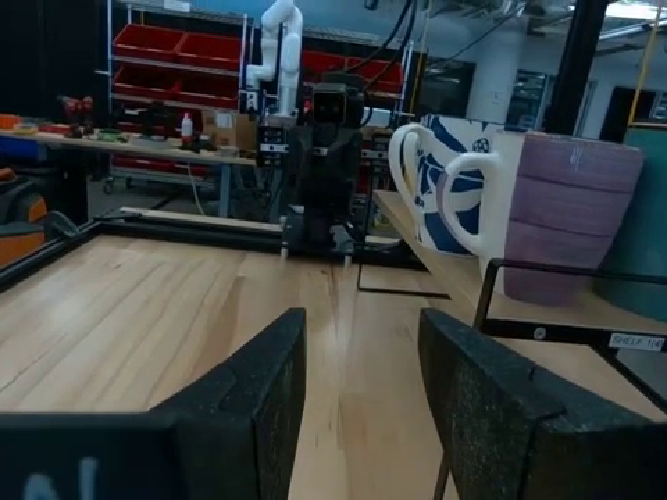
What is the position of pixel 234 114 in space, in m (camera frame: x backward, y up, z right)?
(-2.987, 0.898, -0.660)

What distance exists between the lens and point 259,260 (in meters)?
0.732

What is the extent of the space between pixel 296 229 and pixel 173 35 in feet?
12.723

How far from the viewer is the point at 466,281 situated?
1.047ft

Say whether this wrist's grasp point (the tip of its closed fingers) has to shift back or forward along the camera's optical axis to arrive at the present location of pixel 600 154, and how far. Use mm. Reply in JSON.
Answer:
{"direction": "forward", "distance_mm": 135}

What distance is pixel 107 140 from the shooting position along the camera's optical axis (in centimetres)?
288.1

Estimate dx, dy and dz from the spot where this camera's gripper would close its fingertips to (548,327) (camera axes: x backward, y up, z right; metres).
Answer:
(-0.151, -0.024, 0.115)

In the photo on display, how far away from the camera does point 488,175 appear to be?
28.2 centimetres

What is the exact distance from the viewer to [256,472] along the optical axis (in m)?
0.060

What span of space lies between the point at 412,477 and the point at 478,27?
4.830m

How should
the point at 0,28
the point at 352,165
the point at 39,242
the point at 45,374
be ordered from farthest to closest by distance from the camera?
1. the point at 0,28
2. the point at 39,242
3. the point at 352,165
4. the point at 45,374

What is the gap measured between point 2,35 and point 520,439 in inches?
185.58

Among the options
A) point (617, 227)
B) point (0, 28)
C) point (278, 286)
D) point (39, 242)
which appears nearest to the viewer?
point (617, 227)

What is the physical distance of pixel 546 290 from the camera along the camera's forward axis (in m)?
0.276

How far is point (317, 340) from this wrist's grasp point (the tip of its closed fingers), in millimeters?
409

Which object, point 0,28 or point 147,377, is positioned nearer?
point 147,377

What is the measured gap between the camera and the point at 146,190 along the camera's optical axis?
14.773ft

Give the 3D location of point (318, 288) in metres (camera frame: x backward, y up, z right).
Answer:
(-0.655, -0.056, -0.021)

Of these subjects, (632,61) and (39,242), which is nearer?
(39,242)

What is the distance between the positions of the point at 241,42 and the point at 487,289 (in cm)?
421.0

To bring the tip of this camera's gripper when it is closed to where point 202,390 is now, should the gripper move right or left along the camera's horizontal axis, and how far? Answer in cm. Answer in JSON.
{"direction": "left", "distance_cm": 2.9}

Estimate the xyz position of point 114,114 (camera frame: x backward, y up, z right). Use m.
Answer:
(-3.454, 1.046, -1.691)

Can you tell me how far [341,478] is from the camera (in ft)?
1.058

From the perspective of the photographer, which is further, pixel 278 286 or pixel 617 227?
pixel 278 286

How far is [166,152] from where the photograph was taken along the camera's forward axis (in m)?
2.808

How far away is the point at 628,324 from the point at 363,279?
1.497 feet

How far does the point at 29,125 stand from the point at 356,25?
2675 mm
